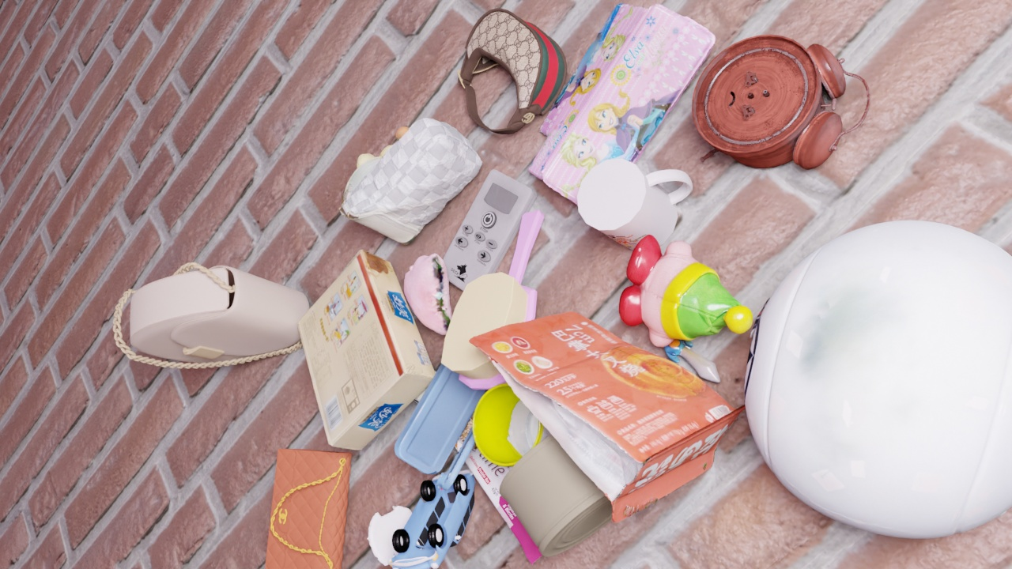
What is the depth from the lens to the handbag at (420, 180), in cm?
93.1
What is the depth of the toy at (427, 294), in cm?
91.0
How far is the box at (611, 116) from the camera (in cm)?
82.0
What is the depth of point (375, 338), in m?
0.903
